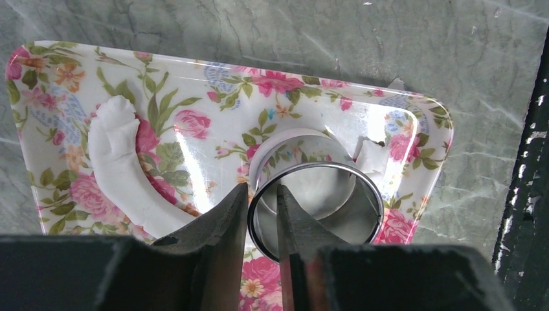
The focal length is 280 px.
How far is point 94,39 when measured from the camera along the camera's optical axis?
0.438 feet

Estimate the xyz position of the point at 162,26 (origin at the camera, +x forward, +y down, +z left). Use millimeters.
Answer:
(132, -62, 53)

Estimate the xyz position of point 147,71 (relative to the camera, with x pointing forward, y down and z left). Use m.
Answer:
(0.140, -0.043, 0.063)

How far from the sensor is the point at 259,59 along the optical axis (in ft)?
0.454

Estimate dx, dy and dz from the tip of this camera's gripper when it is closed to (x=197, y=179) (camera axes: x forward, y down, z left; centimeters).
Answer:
(1.3, -0.5, 3.8)

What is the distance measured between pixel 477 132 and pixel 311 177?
0.098 m

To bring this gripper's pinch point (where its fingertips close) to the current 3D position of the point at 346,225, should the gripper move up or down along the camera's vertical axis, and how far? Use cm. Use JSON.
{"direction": "down", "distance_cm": 1.9}

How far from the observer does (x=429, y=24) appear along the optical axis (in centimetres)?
13.3

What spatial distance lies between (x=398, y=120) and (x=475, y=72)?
4.4cm

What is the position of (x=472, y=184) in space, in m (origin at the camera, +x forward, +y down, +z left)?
(0.169, 0.017, -0.122)

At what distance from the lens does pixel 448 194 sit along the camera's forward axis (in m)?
0.172

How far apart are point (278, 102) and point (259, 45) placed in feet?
0.096

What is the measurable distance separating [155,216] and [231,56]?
100mm

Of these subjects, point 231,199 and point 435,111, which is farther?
point 435,111

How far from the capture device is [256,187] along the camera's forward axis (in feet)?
0.492

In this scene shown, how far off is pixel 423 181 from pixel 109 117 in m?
0.168

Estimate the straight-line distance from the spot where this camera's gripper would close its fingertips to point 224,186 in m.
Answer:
0.027

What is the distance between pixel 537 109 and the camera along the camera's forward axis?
0.150 m

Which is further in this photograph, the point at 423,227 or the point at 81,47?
the point at 423,227

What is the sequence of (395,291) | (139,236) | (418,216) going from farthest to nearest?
(139,236), (418,216), (395,291)

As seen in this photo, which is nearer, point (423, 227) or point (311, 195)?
point (311, 195)

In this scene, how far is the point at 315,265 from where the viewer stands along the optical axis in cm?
3.8

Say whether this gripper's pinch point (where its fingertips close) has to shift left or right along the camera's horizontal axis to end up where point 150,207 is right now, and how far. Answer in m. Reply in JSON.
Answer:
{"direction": "left", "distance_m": 0.065}

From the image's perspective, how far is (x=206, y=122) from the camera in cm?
15.0

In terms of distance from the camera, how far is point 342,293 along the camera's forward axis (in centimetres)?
3.1

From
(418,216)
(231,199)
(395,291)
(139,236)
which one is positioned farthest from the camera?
(139,236)

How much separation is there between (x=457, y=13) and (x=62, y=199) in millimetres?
232
